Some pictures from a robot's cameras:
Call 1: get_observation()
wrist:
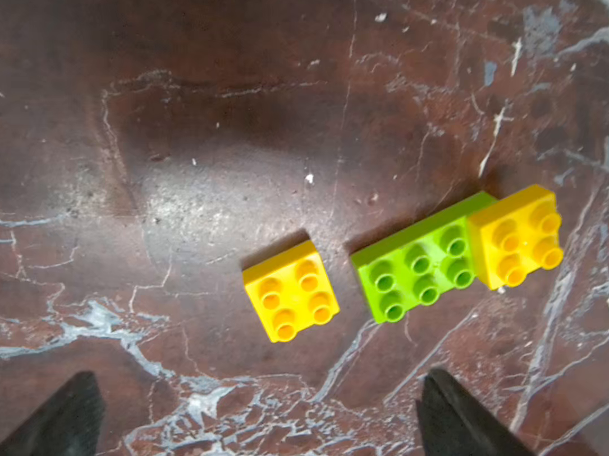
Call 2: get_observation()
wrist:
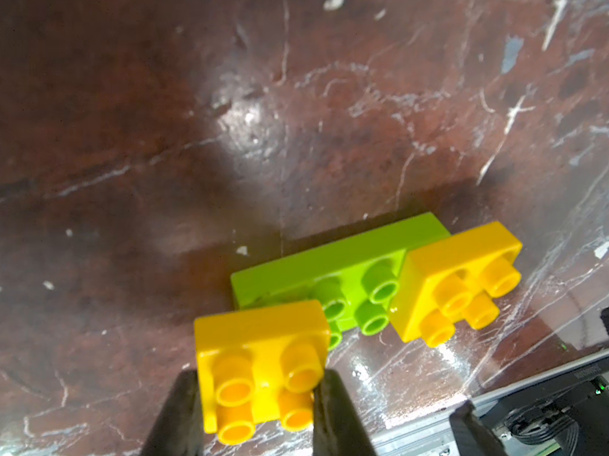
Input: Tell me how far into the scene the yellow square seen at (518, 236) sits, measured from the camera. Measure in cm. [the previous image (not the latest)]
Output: 14.9
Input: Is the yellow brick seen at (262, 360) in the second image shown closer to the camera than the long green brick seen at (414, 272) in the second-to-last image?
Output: Yes
